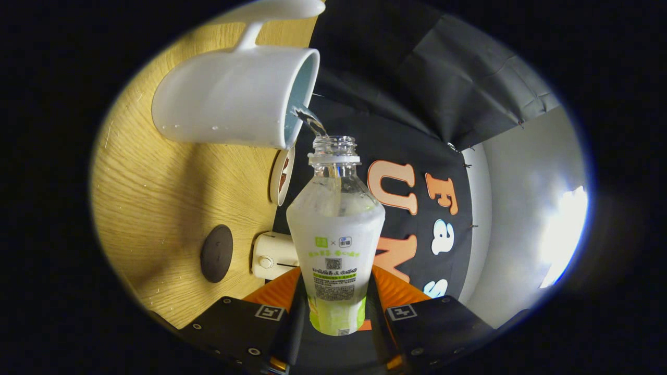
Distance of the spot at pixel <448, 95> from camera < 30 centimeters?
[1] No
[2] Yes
1

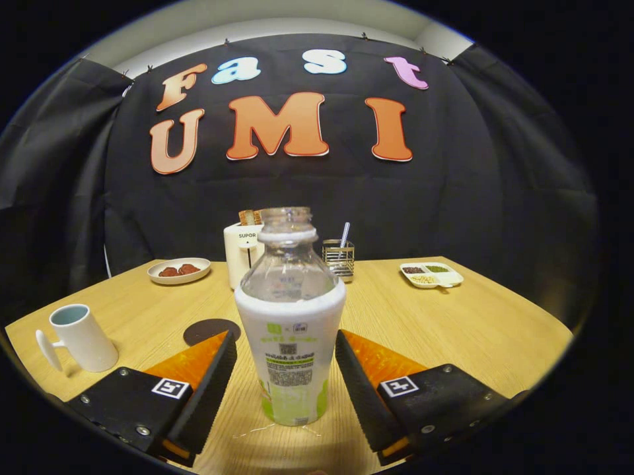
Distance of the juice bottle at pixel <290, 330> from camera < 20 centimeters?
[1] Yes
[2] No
1

